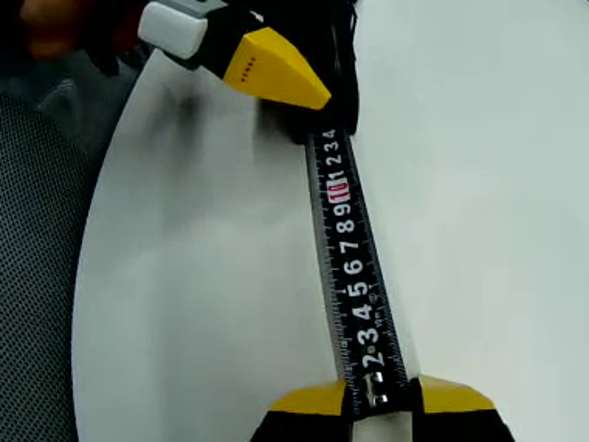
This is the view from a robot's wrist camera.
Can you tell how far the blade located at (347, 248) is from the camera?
The depth is 13.6 cm.
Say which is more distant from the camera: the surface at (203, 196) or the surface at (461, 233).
That's the surface at (203, 196).
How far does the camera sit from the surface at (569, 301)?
Close to 11.0 cm.
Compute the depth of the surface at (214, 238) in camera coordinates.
Maybe 17.6 cm.
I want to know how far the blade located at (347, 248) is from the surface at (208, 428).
They're about 10.8 cm apart.
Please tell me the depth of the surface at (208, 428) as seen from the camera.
Close to 12.9 cm.
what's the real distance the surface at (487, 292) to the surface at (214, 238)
They're about 14.0 cm apart.
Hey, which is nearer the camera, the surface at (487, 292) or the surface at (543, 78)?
The surface at (487, 292) is the nearer one.
